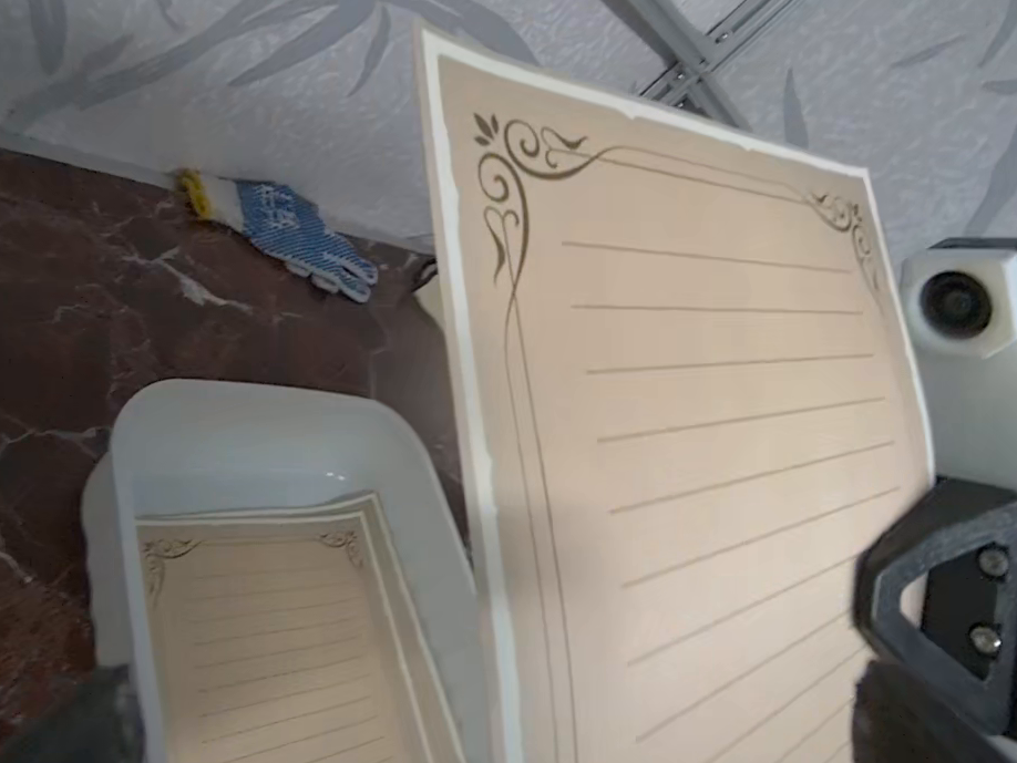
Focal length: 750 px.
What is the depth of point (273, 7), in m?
0.600
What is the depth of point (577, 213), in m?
0.145
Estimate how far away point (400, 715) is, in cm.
50.1
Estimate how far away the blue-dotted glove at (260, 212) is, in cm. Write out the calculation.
Real size ≈ 21.4 cm
Edge pixels: (185, 168), (377, 281)
Size in the image = sqrt((377 - 185)^2 + (281 - 168)^2) = 223 px
Depth = focal length * real size / size in the image = 750 * 21.4 / 223 = 72.0 cm
